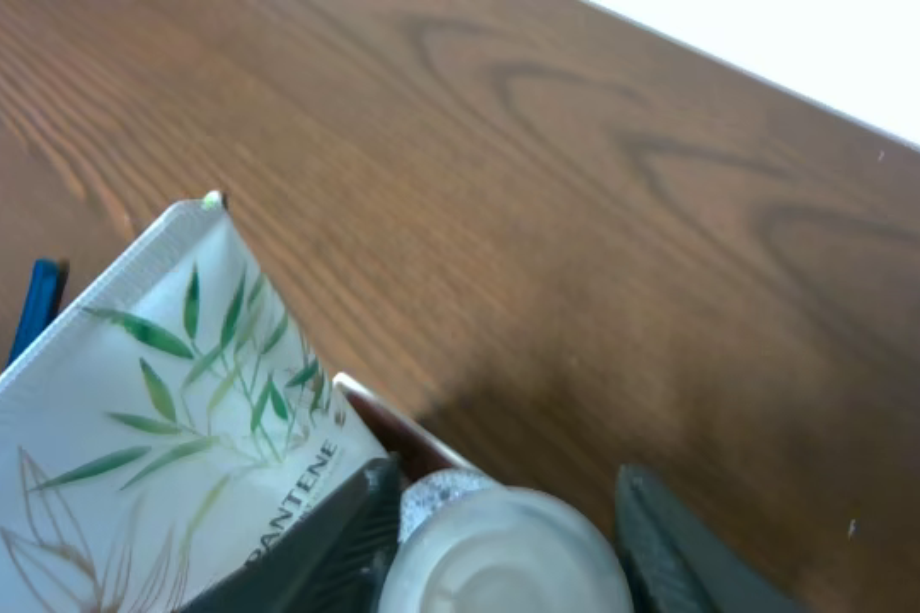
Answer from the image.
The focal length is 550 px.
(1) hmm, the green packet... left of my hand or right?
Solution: Left
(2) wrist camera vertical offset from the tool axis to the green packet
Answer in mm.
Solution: 10 mm up
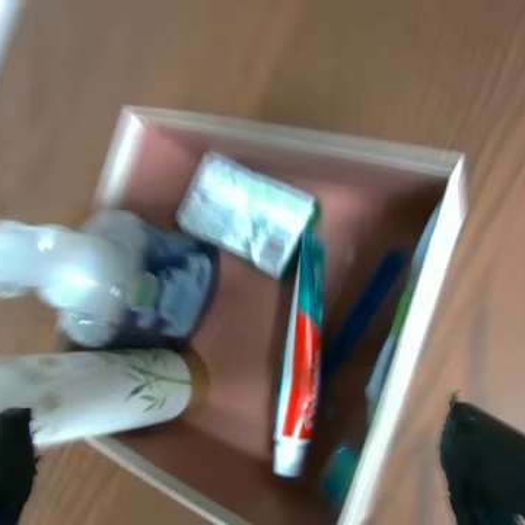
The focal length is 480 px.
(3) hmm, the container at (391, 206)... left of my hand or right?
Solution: Right
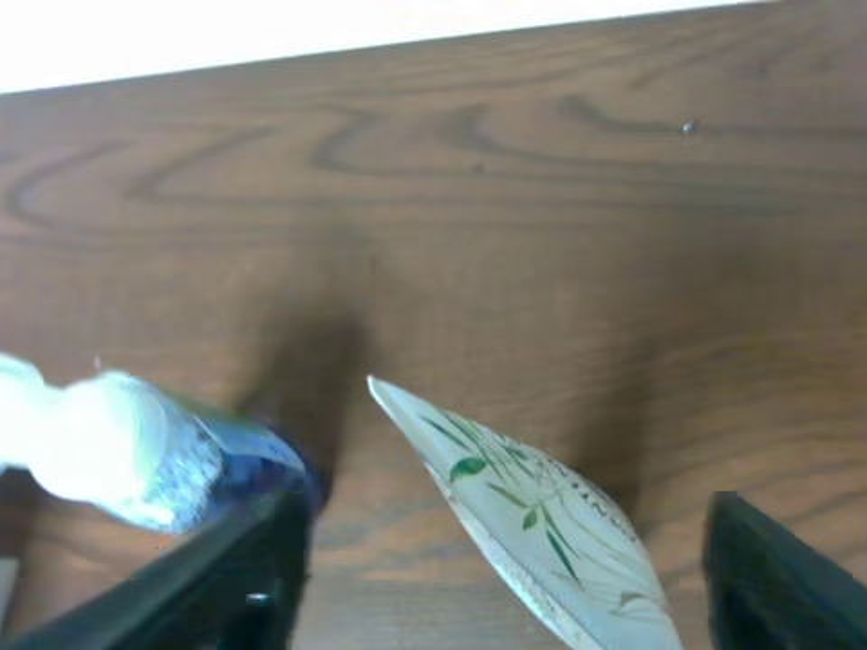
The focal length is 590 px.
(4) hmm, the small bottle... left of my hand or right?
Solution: Left
